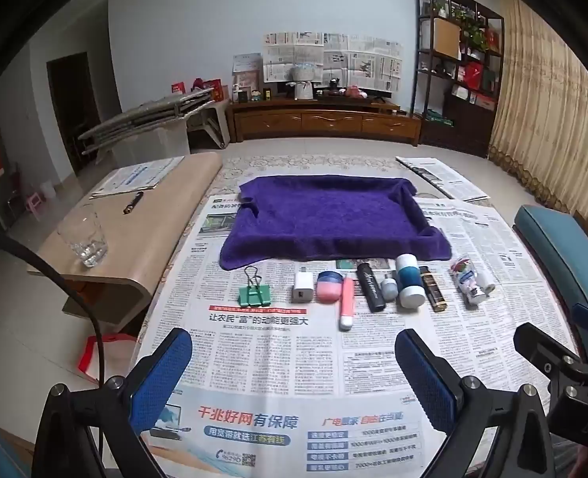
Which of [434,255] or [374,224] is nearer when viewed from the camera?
[434,255]

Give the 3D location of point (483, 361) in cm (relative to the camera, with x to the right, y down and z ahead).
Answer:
(26.0, 15.8, 22.3)

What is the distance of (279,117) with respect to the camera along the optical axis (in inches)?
79.93

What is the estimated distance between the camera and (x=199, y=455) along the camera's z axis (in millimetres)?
163

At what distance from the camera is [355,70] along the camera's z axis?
181.1cm

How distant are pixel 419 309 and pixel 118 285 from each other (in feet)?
1.696

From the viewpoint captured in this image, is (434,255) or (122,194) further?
(122,194)

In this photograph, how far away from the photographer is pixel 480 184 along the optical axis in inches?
63.51

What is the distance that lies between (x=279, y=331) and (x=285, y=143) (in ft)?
6.683

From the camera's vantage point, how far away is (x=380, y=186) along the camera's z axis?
1.691ft

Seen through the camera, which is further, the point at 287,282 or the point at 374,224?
the point at 374,224

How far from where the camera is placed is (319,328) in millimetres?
287

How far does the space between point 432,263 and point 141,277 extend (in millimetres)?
473

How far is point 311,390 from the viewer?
0.744ft

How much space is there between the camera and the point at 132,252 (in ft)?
1.126

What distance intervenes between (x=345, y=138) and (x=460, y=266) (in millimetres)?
2099

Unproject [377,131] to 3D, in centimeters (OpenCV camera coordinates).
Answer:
(79.2, -104.1, 207.0)
